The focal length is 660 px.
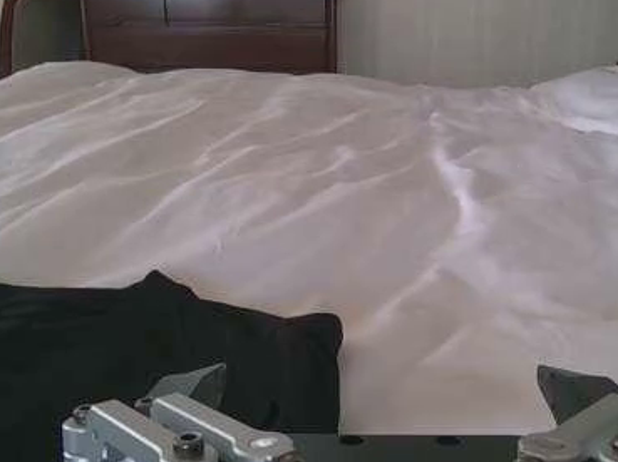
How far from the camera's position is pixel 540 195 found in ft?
2.008

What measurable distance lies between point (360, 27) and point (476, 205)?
9.621 feet

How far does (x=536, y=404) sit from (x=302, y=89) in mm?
1068

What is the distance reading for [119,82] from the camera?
4.490 feet

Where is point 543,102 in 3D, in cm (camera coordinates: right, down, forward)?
(44.8, -24.5, 122.7)

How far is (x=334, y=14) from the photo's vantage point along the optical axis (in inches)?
113.46

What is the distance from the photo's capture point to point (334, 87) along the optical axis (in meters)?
1.341

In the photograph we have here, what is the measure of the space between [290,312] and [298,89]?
3.112 ft

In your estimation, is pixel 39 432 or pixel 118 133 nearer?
pixel 39 432

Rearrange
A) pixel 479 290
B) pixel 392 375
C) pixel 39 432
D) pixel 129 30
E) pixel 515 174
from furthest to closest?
pixel 129 30 → pixel 515 174 → pixel 479 290 → pixel 392 375 → pixel 39 432

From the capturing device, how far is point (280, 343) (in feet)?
1.129

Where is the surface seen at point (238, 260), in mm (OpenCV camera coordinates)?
(-51, 21, 486)

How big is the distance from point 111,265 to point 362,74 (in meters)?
3.064

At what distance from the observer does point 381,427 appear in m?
0.315

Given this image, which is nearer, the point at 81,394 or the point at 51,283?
the point at 81,394

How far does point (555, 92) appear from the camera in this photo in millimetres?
1252

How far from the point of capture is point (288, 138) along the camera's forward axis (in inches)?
34.46

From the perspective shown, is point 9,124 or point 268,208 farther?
point 9,124

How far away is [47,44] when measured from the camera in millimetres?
3044

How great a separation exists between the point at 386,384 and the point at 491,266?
171 millimetres

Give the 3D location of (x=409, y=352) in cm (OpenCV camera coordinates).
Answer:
(5.9, 7.0, 37.9)

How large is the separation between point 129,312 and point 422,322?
7.10 inches

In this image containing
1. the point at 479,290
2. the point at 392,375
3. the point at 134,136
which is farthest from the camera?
the point at 134,136
